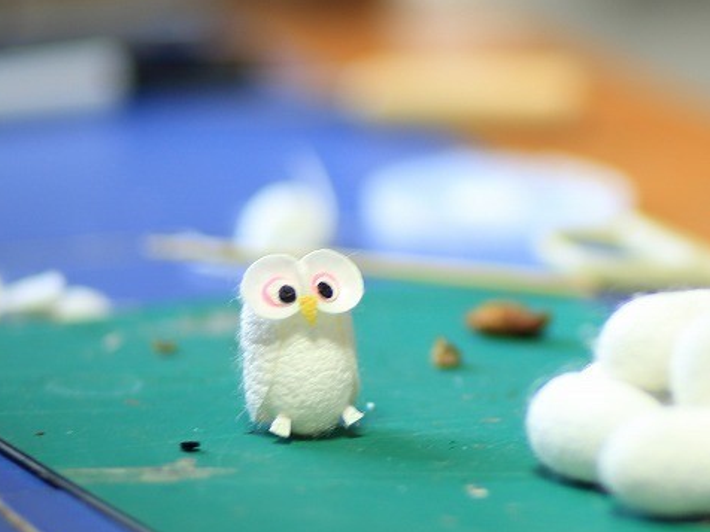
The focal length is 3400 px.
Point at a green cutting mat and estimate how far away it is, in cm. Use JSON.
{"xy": [310, 494], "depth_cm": 57.4}
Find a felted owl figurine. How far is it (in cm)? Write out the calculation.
Location: (300, 343)
Endpoints: (300, 260), (300, 435)
Size in the image = 435 − 260 = 175 px
Real size ≈ 3.1 cm
Distance from the camera = focal length × real size ÷ size in the image = 3400 × 3.1 ÷ 175 = 60.2 cm
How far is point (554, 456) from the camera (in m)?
0.579
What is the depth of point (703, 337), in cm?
57.5
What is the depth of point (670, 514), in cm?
56.3
